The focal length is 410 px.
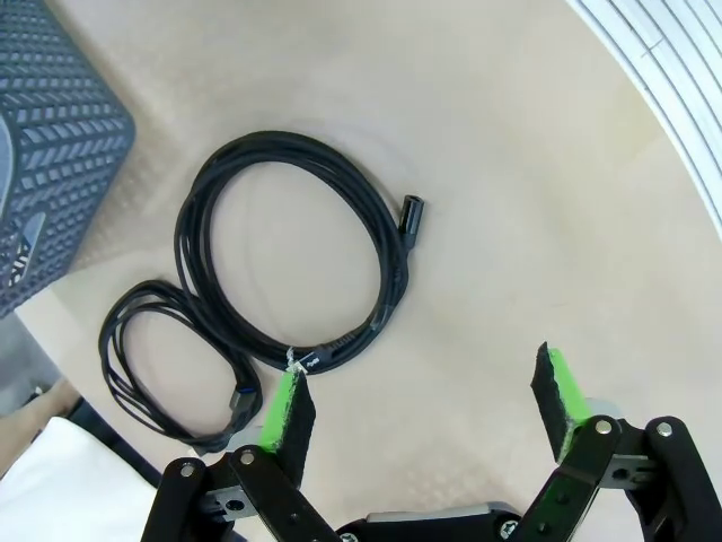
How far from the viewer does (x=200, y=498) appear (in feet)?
0.283

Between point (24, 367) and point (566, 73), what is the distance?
233.3 cm

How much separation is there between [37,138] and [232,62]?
5.40 inches

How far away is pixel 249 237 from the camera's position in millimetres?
284

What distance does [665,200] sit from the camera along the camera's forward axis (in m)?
0.219

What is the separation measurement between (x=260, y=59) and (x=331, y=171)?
0.092 metres

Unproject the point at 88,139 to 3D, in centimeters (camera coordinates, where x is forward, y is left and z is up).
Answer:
(21.9, 18.3, 9.2)

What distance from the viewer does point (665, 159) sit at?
21.0cm

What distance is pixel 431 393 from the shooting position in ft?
0.993

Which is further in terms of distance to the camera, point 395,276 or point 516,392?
point 516,392

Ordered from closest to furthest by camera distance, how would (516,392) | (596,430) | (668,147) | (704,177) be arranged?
(596,430) → (668,147) → (516,392) → (704,177)

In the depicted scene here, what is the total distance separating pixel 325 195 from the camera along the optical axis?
0.263 metres

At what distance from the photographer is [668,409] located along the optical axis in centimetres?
27.0

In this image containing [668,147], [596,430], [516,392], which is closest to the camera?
[596,430]

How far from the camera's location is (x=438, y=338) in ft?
0.934

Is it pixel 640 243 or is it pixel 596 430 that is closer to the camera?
pixel 596 430

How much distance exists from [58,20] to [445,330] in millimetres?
434

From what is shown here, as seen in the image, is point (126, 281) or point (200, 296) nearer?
point (200, 296)

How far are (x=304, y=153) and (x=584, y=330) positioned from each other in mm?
227

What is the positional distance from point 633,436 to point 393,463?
28.3 centimetres

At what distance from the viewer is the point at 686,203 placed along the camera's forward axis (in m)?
0.216

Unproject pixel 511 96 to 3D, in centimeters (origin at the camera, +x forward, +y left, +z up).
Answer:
(22.0, -9.0, 10.9)

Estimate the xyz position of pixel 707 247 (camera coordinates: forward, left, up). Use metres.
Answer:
(0.221, -0.252, 0.021)
